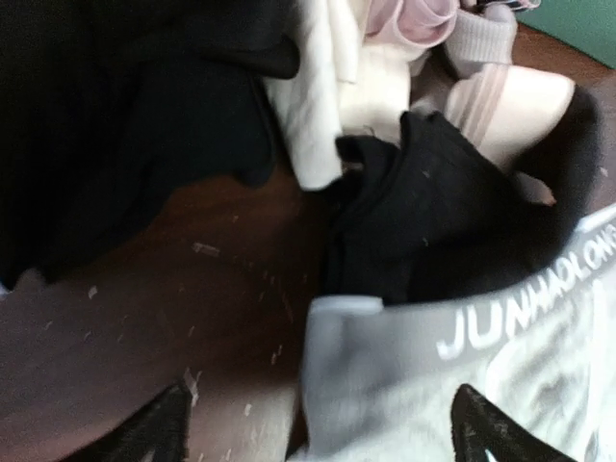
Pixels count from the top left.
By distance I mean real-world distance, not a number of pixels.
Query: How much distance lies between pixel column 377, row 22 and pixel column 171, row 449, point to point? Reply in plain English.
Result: The distance separating pixel column 377, row 22 and pixel column 171, row 449 is roughly 16.5 cm.
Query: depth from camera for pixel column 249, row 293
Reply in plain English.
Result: Relative to the camera, pixel column 249, row 293 sits at a depth of 13.6 cm.
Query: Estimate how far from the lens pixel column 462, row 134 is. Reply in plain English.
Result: The range from the camera to pixel column 462, row 134 is 12.0 cm.
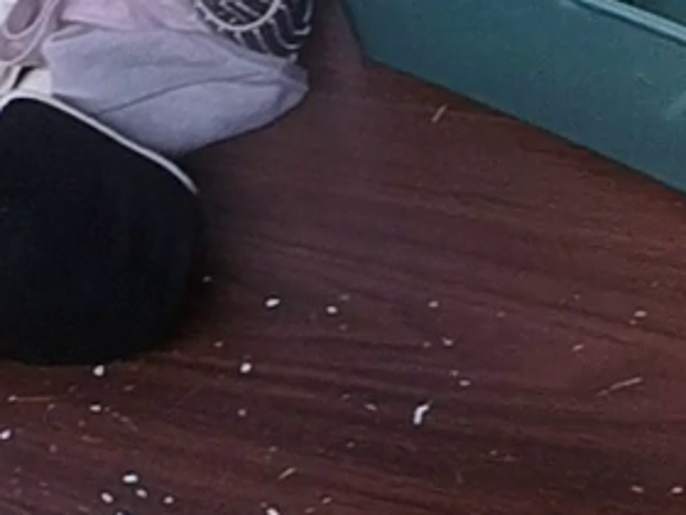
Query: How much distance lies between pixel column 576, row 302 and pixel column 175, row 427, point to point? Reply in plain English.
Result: The distance separating pixel column 576, row 302 and pixel column 175, row 427 is roughly 14.0 cm.
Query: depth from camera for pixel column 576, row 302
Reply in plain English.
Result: Relative to the camera, pixel column 576, row 302 sits at a depth of 27.0 cm.
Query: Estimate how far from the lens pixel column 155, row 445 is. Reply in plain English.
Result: The range from the camera to pixel column 155, row 445 is 26.8 cm.
